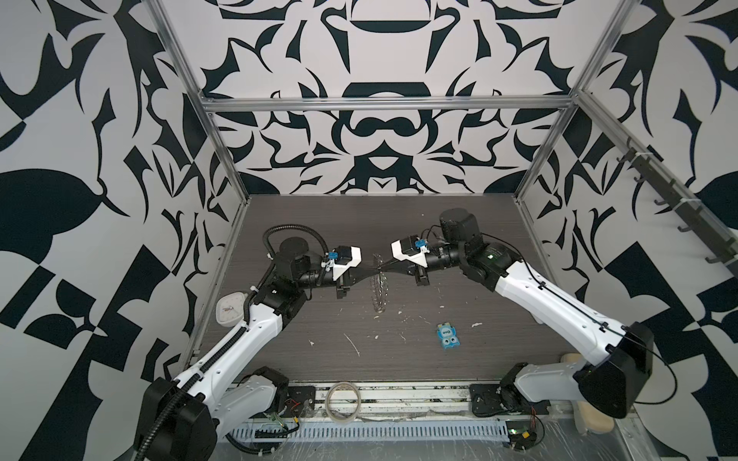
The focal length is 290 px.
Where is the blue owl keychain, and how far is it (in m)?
(447, 334), 0.850 m
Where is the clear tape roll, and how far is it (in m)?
(340, 420), 0.714 m
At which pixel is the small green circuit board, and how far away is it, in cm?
(519, 432), 72.3 cm
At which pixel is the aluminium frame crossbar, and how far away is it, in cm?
(206, 103), 92.8 cm
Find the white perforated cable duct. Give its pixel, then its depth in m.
(308, 430), 0.717 m
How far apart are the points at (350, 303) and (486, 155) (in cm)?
75.7
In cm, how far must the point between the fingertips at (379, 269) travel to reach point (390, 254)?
10.5
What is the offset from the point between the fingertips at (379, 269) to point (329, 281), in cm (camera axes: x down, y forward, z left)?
2.2, -2.8, 10.9
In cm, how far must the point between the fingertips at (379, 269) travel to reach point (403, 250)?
12.5
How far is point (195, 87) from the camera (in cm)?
89.4
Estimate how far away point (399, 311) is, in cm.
91.0
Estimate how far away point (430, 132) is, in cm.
105.2
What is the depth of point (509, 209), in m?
1.225
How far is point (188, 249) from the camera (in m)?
0.908
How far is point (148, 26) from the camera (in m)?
0.754
